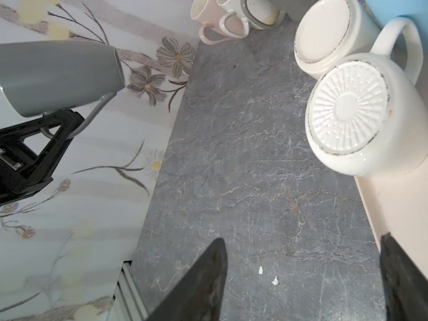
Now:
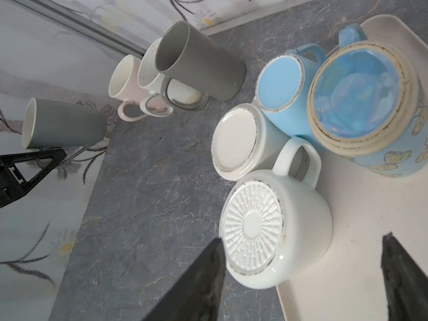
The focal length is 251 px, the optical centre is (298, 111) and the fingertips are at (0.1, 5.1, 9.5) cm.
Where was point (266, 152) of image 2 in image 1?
[359, 40]
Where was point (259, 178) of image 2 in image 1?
[356, 58]
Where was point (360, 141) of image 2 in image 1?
out of view
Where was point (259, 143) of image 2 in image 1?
[352, 28]
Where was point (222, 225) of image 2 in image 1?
[310, 113]
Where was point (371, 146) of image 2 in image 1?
out of view
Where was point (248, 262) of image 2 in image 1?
[342, 143]
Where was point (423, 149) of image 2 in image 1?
out of view
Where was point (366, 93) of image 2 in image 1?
out of view
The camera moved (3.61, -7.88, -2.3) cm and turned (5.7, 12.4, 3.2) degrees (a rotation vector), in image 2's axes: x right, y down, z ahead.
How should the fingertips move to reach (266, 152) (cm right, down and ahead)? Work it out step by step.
Same point in image 1: (359, 40)
Lens distortion: small, but non-square pixels can throw off triangulation
Estimated depth ≈ 26.4 cm
Right of the camera ≈ -3.4 cm
Down from the camera ≈ 4.0 cm
Offset = (right, down, depth) - fingertips = (-3.4, 4.0, 26.4) - (0.1, 5.1, 9.5) = (-3.5, -1.1, 16.9) cm
Would closing now pinch that exact spot? no
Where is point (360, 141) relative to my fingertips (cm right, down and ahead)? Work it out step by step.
Same point in image 1: out of view, so can't triangulate
Estimated depth ≈ 16.5 cm
Right of the camera ≈ 4.1 cm
Down from the camera ≈ 1.8 cm
Offset = (right, down, depth) - fingertips = (4.1, 1.8, 16.5) - (0.1, 5.1, 9.5) = (4.0, -3.3, 7.0) cm
Would closing now pinch that exact spot? no
